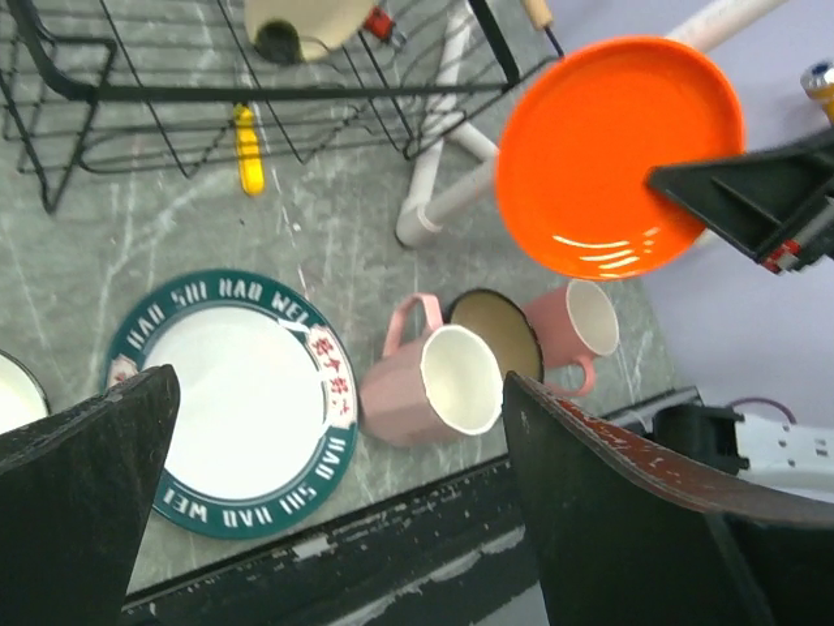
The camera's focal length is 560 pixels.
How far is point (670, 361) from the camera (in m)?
0.833
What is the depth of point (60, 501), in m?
0.092
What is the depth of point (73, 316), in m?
0.389
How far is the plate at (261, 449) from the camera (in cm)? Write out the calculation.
Real span ~ 19.9 cm
Opposite edges: (187, 275), (288, 525)
Span in the image = sqrt((288 - 187)**2 + (525 - 275)**2) = 270 px
Depth = focal length * real span / span in the image = 560 * 19.9 / 270 = 41.3 cm
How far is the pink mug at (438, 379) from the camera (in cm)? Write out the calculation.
Real span ~ 10.0 cm
Opposite edges: (409, 445), (462, 327)
Span in the image = sqrt((462 - 409)**2 + (445 - 327)**2) = 129 px
Depth = focal length * real span / span in the image = 560 * 10.0 / 129 = 43.4 cm
